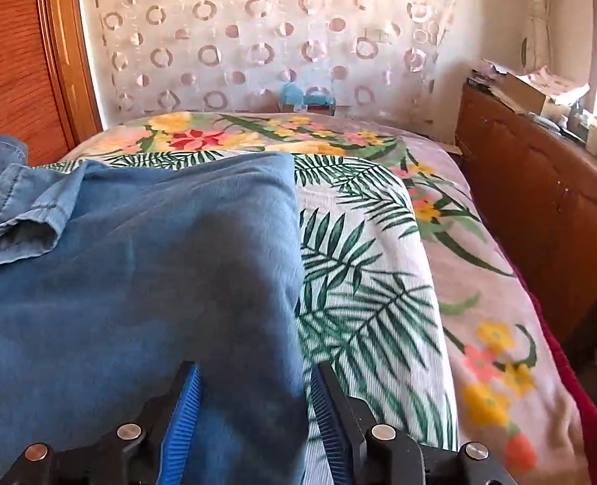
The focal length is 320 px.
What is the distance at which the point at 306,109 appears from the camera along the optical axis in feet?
5.857

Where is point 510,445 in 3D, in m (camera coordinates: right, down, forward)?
(0.321, 0.269, 0.342)

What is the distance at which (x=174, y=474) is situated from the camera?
0.063 m

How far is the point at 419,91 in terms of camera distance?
5.743 feet

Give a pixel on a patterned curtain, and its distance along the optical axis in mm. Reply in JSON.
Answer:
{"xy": [269, 20], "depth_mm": 1580}

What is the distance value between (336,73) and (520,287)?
1586 millimetres

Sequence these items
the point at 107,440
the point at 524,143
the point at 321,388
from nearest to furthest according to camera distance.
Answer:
the point at 107,440 → the point at 321,388 → the point at 524,143

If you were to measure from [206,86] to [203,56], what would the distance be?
0.200 meters

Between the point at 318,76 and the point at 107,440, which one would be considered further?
the point at 318,76

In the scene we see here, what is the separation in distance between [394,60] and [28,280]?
6.506ft

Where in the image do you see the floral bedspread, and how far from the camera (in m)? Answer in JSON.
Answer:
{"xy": [389, 267], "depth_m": 0.216}

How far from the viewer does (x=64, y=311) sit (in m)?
0.135

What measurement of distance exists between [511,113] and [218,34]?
157.1cm

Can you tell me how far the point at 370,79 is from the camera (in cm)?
174.7

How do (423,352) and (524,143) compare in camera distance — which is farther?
(524,143)

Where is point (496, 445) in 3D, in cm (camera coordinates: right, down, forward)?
(29.5, 26.7, 34.7)

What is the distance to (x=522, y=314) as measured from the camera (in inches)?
21.06

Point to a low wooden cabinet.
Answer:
(561, 205)

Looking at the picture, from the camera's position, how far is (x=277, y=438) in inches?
3.79

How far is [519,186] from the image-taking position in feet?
3.950
